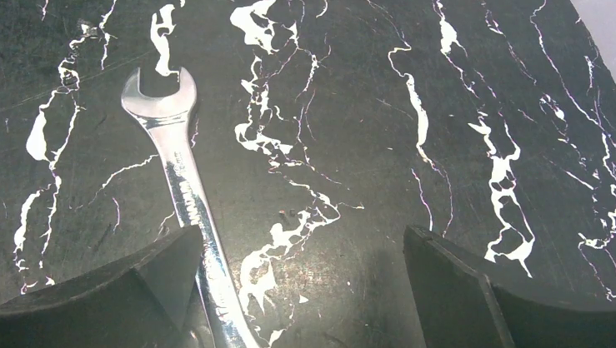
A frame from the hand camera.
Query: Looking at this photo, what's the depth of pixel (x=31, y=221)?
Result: about 156 mm
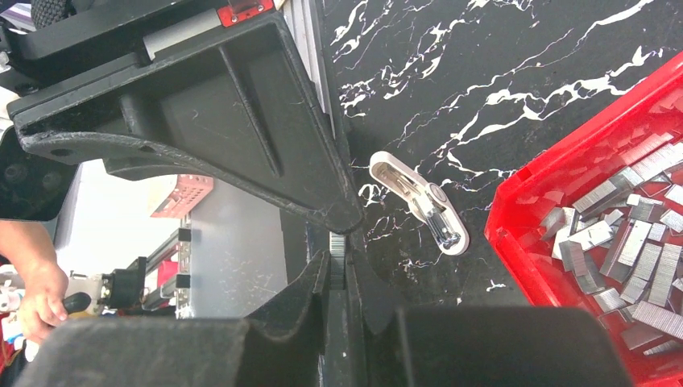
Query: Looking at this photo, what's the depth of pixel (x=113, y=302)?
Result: about 932 mm
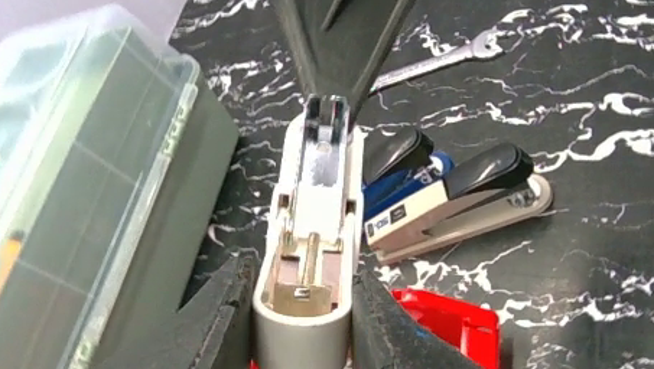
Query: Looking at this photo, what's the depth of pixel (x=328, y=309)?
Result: about 133 mm
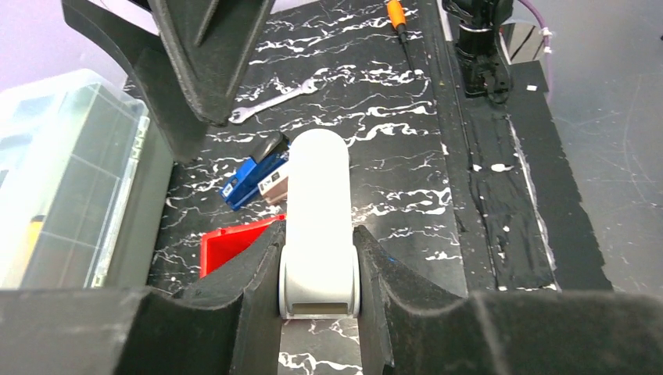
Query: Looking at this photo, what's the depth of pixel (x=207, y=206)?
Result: about 592 mm
